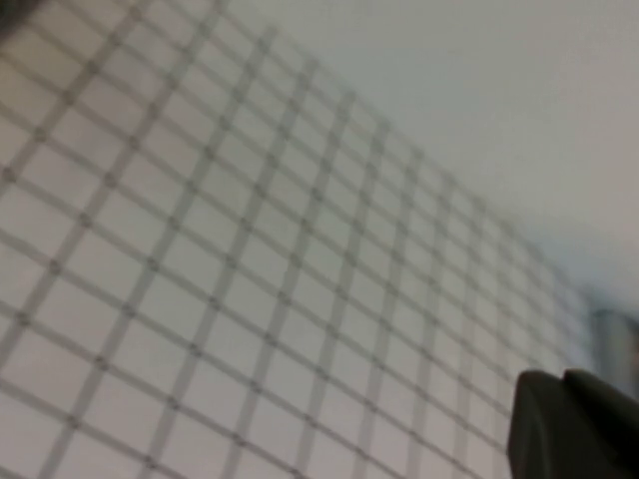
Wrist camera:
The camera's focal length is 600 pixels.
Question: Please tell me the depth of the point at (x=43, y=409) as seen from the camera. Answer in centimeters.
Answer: That's 34.5 centimeters.

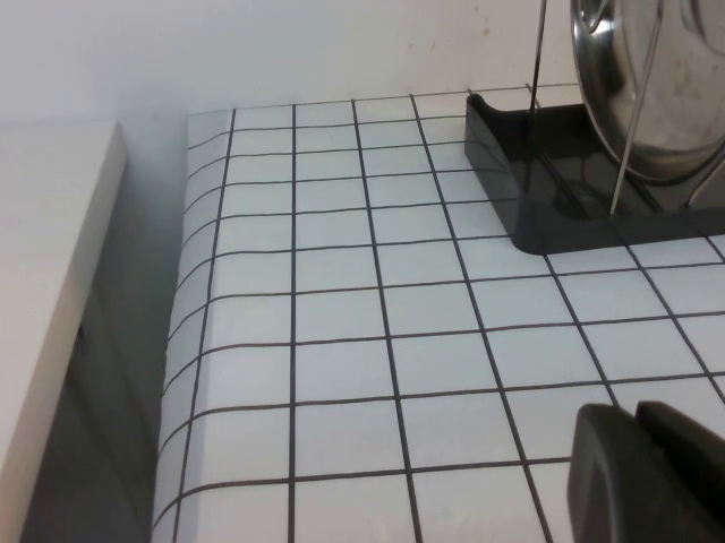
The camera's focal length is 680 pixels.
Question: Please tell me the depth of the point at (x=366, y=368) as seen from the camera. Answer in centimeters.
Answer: That's 35.3 centimeters.

